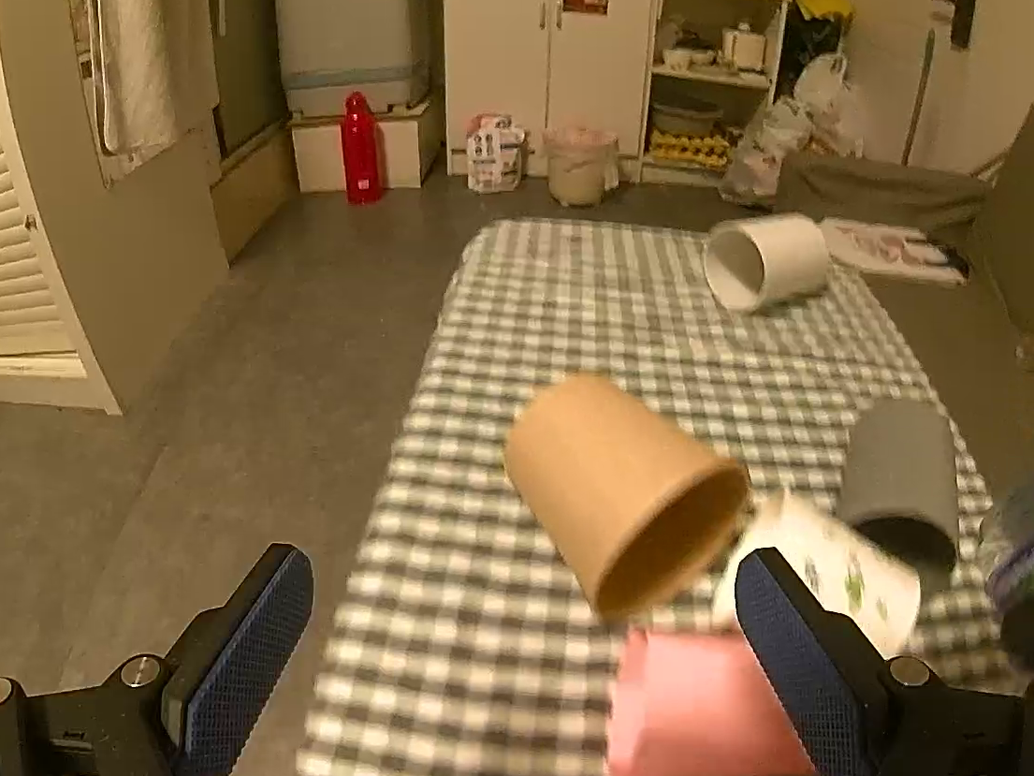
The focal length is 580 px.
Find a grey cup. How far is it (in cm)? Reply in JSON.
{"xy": [903, 484], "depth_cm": 22.7}
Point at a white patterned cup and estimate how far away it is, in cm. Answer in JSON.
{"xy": [844, 578], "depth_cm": 19.9}
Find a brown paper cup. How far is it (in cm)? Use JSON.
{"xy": [619, 493], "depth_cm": 21.1}
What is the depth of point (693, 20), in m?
1.766
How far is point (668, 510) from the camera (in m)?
0.275
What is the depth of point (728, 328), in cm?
43.3
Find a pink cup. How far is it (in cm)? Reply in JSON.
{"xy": [693, 718], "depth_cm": 16.2}
